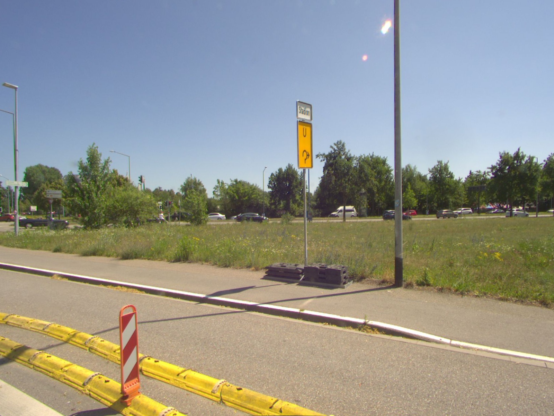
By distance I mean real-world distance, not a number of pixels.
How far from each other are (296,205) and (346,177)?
3259 cm

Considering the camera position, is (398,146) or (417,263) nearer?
(398,146)

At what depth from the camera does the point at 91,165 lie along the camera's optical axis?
2510cm

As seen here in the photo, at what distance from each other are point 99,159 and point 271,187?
47092 mm

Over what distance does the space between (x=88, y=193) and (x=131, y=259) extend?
720 inches

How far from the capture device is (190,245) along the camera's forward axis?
10.0 m

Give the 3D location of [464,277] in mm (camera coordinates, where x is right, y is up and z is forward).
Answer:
(3824, -1373, 6838)

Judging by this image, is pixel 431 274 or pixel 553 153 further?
pixel 553 153

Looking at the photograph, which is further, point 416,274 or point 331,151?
point 331,151

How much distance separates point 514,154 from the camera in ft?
175

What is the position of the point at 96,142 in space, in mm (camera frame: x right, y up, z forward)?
(-12932, 4522, 24770)

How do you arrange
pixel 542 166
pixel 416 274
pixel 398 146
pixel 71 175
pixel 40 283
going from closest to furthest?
pixel 398 146, pixel 416 274, pixel 40 283, pixel 71 175, pixel 542 166

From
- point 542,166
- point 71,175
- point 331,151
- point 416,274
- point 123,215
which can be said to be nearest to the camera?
point 416,274

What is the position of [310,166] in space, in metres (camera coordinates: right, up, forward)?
(0.71, 0.84, 7.18)

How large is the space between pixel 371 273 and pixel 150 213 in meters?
23.9

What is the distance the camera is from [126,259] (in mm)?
10706

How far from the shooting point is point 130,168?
51.4 m

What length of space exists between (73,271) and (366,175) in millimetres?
41551

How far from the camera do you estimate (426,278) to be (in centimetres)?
645

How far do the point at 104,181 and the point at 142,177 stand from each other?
19.5 metres

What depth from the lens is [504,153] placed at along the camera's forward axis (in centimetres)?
5508

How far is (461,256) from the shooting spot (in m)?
9.68

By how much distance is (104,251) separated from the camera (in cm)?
1185
